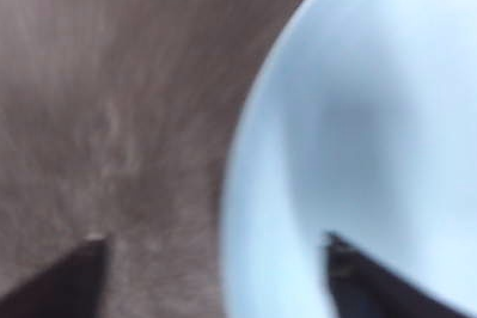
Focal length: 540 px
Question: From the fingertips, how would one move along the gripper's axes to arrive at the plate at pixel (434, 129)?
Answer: right: 68mm, then up: 16mm, then forward: 46mm

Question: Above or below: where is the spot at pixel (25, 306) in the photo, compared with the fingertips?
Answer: below

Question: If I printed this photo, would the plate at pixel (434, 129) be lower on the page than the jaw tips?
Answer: no

